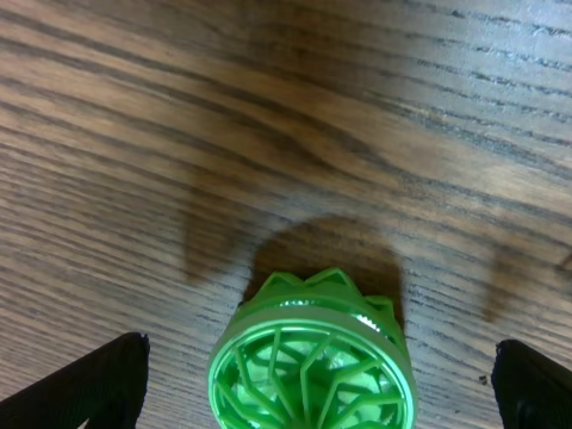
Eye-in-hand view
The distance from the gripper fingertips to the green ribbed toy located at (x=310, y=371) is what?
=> 0.009 m
